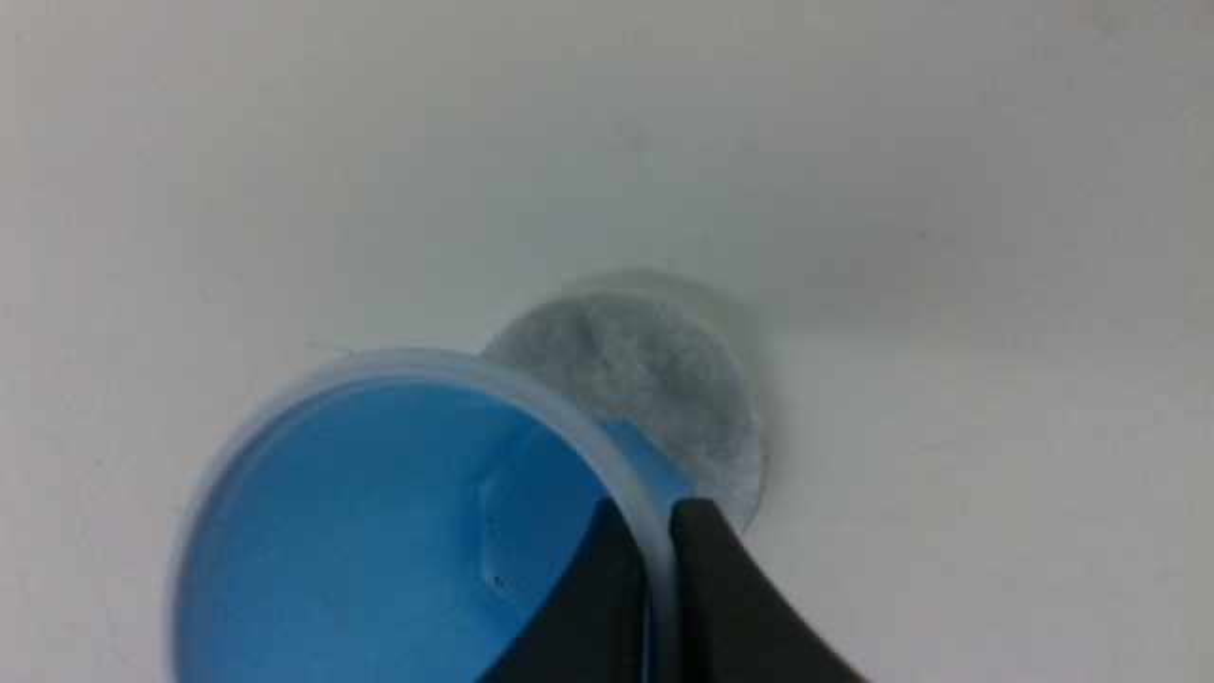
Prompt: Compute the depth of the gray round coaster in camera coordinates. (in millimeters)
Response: 236 millimetres

